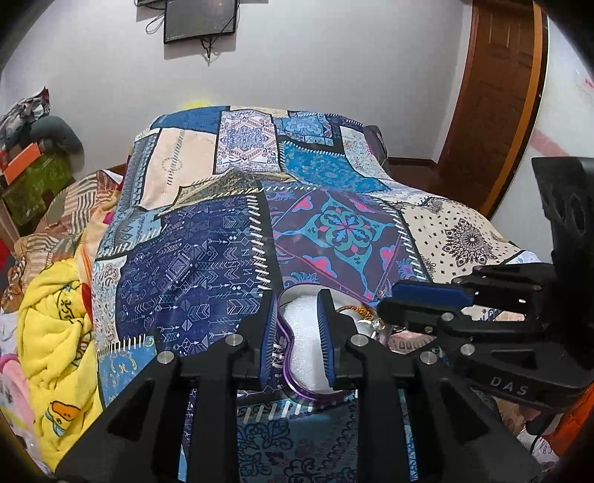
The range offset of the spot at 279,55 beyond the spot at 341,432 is 899 mm.
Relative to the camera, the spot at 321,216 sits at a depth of 291 mm.
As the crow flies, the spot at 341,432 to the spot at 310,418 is 27 mm.
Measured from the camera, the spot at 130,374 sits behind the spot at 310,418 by 25 mm.
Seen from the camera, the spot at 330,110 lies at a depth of 1384 mm.
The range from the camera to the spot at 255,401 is 141 mm.
